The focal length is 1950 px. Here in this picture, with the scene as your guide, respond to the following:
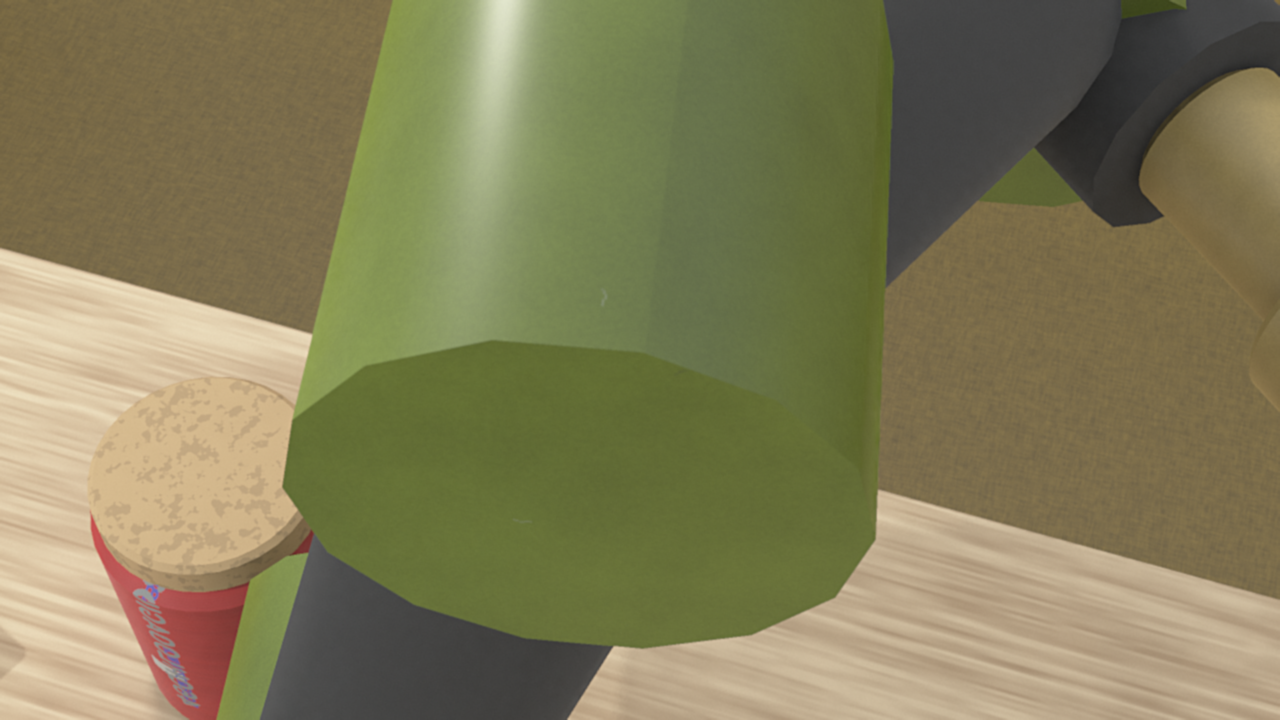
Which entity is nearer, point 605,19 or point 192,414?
point 605,19

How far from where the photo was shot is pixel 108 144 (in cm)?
196.8

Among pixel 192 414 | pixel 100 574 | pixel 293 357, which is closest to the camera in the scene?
pixel 192 414

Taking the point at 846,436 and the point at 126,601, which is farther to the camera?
the point at 126,601

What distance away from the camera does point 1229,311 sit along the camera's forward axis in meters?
1.864

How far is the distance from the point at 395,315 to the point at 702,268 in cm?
4.4

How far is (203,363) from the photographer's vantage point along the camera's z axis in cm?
76.3

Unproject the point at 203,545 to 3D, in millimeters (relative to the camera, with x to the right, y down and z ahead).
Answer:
(-131, 56, 583)

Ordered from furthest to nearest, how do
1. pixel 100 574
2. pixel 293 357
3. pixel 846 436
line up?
pixel 293 357
pixel 100 574
pixel 846 436

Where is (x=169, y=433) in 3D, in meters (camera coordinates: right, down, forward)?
(-0.146, 0.023, 0.605)

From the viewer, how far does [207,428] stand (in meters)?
0.607

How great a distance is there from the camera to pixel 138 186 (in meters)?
1.938

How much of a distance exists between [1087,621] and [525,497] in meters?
0.450

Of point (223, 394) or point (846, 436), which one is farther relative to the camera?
point (223, 394)

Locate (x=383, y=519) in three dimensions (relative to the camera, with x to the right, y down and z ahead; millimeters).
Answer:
(-40, 25, 307)

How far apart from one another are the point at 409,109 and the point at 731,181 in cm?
5.4

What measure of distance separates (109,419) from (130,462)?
0.513 ft

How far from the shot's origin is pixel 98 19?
81.35 inches

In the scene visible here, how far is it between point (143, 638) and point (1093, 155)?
1.110ft

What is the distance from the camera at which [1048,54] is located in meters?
0.428

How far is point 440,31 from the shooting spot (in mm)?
308

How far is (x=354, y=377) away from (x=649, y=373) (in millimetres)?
42

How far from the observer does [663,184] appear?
27.9 centimetres
